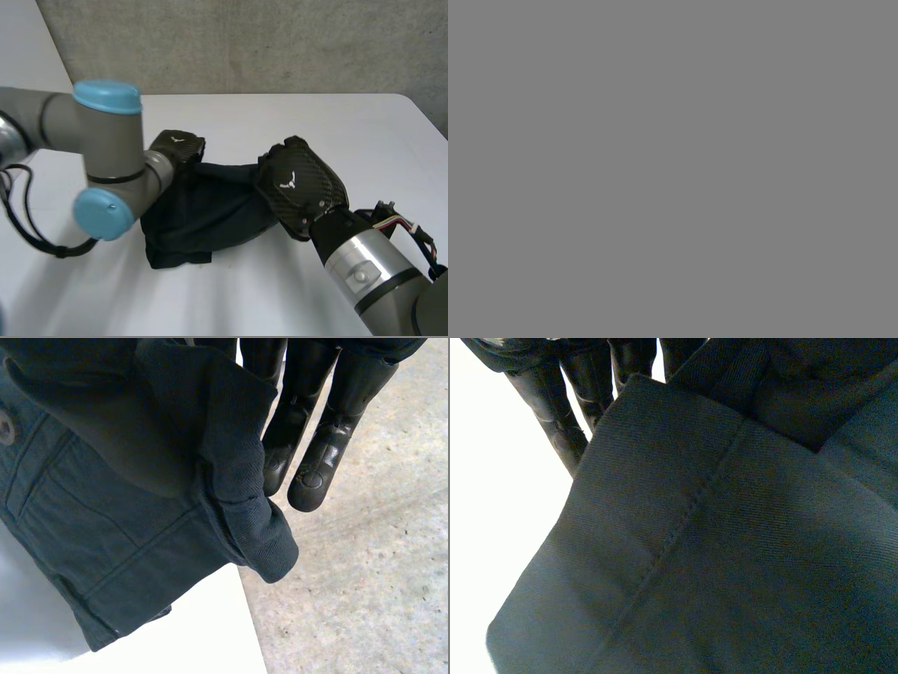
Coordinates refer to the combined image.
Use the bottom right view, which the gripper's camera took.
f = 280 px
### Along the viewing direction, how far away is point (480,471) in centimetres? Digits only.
51.3

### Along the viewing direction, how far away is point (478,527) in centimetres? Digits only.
51.4

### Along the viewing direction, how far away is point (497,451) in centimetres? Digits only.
52.2

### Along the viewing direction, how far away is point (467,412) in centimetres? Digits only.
47.3

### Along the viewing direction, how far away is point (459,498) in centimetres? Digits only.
49.8

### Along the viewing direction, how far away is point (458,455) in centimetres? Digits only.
48.4

